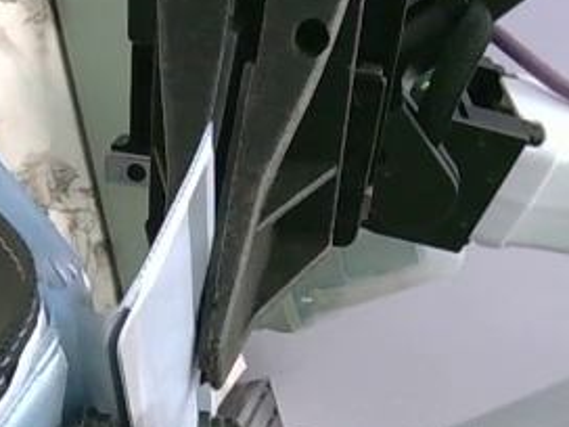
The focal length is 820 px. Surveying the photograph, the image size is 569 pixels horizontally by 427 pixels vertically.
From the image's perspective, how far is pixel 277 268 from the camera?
21.9 centimetres

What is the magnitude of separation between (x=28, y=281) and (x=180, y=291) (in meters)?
0.028

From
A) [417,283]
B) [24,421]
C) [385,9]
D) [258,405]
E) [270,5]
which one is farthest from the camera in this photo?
[258,405]

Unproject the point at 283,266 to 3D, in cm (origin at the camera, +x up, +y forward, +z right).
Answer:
(-1.4, 22.0, -0.1)

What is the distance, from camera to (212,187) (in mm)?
173

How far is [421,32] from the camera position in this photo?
0.309 meters

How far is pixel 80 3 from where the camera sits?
543 millimetres

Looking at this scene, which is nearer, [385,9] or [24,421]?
[24,421]

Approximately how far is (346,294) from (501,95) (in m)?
0.187

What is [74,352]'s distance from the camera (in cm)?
13.6

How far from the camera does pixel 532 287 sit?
809mm

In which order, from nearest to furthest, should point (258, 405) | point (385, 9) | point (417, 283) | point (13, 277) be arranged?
point (13, 277) < point (385, 9) < point (417, 283) < point (258, 405)

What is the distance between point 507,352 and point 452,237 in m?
0.519

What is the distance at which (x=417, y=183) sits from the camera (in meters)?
0.312

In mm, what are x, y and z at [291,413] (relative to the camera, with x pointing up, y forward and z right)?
(-210, 852, 8)

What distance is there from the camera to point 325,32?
19.4 centimetres

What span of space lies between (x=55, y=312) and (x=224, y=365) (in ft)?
0.168

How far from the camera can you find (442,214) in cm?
32.1

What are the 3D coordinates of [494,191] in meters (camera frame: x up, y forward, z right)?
(0.007, 0.337, 0.081)

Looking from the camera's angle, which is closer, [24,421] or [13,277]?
[24,421]

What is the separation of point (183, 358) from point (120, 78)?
39.8 centimetres

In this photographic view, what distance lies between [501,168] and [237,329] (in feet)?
0.585
